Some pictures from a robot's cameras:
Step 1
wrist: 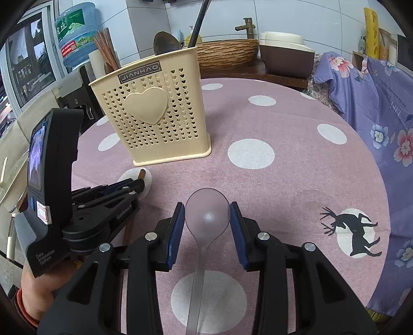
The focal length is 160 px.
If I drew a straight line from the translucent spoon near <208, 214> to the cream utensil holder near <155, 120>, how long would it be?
It's about 13.7 centimeters.
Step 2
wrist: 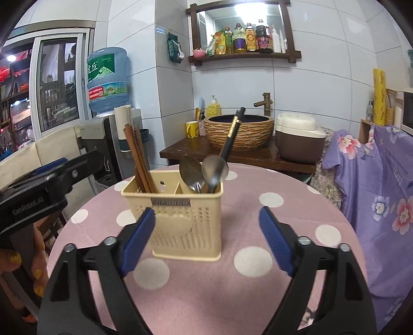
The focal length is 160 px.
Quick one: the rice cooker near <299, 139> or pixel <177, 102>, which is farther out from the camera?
Pixel <177, 102>.
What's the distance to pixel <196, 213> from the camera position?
It's roughly 19.9 centimeters from the lens.
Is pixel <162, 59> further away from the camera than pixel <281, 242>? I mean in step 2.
Yes.
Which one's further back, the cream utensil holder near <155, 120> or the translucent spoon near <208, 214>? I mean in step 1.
The cream utensil holder is deeper.
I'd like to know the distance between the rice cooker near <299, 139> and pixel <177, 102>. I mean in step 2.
Around 74.7 centimeters, point to point.
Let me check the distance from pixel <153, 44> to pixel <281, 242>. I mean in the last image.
About 98.4 centimeters, straight-line.
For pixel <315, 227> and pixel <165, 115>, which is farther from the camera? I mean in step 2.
Pixel <165, 115> is the more distant one.
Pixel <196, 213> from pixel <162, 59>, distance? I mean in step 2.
Looks like 89.3 centimeters.
